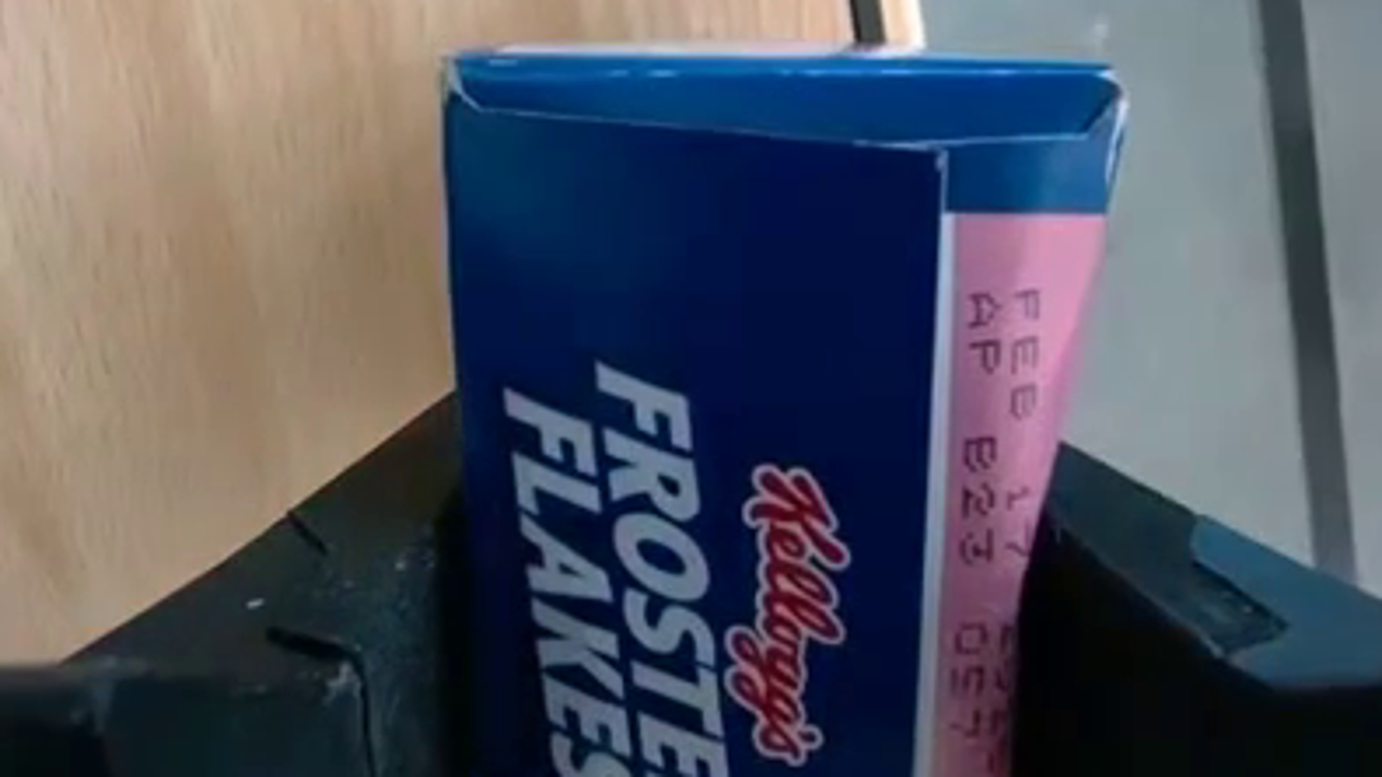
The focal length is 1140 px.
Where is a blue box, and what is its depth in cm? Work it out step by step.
Location: (750, 463)
Opposite edges: (463, 463), (1051, 463)
Apparent size = 1051 - 463 = 588 px
True size: about 3.8 cm
Distance from the camera = focal length * true size / apparent size = 1140 * 3.8 / 588 = 7.4 cm
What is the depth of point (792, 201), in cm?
6.6
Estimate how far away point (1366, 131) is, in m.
1.533
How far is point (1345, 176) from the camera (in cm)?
152.8
